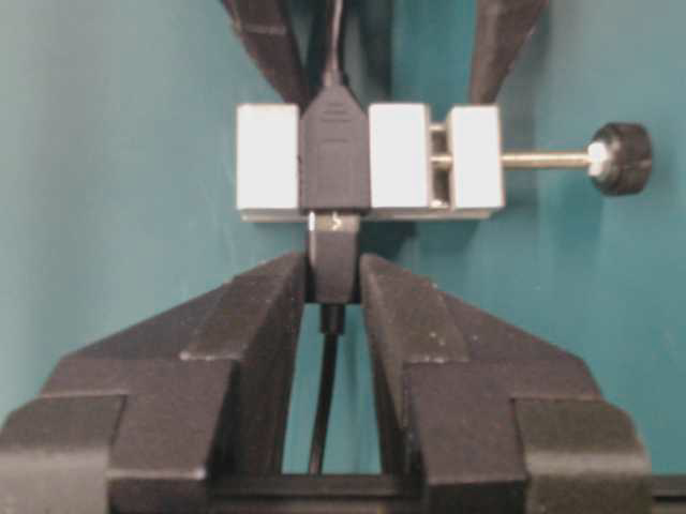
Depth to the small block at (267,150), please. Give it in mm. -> 161 mm, roughly.
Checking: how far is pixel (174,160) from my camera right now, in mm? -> The camera is 189 mm from pixel (174,160).
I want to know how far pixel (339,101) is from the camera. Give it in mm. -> Its depth is about 165 mm.
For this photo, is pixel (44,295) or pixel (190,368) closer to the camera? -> pixel (190,368)
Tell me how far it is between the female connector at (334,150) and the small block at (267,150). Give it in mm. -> Straight line: 16 mm.
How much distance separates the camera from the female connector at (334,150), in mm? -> 163 mm or so.
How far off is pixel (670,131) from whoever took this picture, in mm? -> Approximately 197 mm.
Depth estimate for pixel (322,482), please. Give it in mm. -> 75 mm, roughly.
